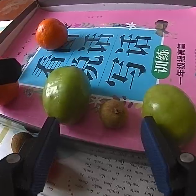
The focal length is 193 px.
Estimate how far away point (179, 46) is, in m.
0.213
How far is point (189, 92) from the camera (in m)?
0.170
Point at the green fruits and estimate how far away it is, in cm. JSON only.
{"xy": [66, 94], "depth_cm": 15.2}
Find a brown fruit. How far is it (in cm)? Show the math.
Position in the image: (112, 113)
Edge pixels: (113, 98), (113, 129)
Span in pixels = 129 - 98 = 31 px
Physical span ≈ 2.5 cm
Distance from the camera = focal length × physical span / span in pixels = 193 × 2.5 / 31 = 15.6 cm
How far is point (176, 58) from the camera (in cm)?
20.2
